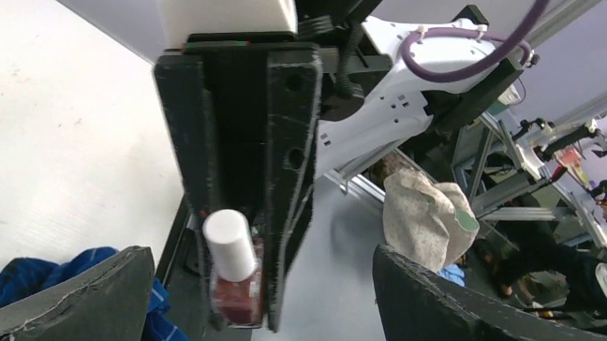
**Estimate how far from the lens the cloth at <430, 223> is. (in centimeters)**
It's about 80.0 cm away.

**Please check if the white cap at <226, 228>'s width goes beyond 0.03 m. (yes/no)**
no

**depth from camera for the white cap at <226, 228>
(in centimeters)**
Maybe 15.1 cm.

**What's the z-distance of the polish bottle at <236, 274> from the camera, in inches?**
Looks like 6.5 in.

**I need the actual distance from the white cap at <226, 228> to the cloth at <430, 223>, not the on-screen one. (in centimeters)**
They're about 73.3 cm apart.

